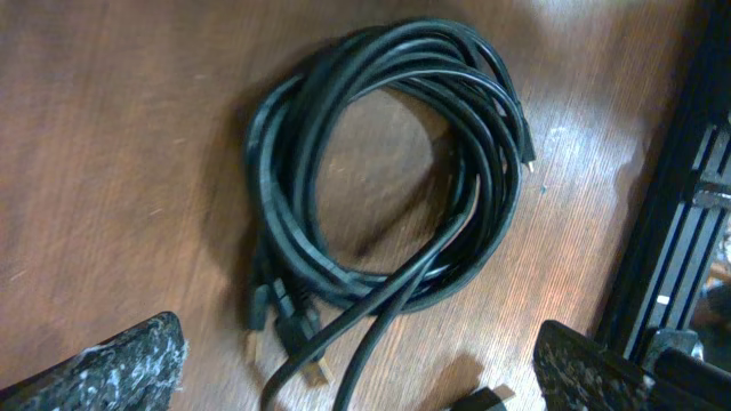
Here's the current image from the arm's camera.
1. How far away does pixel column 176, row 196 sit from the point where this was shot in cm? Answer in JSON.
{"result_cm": 13.9}
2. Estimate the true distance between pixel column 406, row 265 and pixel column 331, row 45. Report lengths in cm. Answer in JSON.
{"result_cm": 9.3}
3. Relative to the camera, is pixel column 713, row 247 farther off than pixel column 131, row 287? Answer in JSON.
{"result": true}
